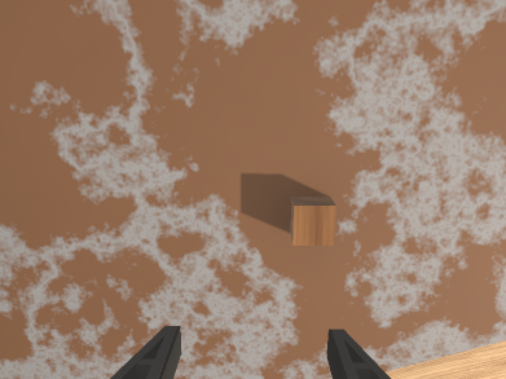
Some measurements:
1. Quick one: in the hand's frame, is the surface at (201, 51) up or down from the tool line, and how far?
up: 112 millimeters
2. Compute the distance along the gripper's forward axis from the finger tips to the cube near (312, 220).
172 millimeters
3. How far left or right of the fingertips is the cube near (312, 220)?
right: 39 millimeters
4. What does the arm have to do, in the gripper's frame, to bring its fingertips to the surface at (300, 158)?
right: 33 millimeters, up: 39 millimeters and forward: 201 millimeters
5. How far do I shift left or right to line up with the surface at (201, 51)?
left: 39 millimeters
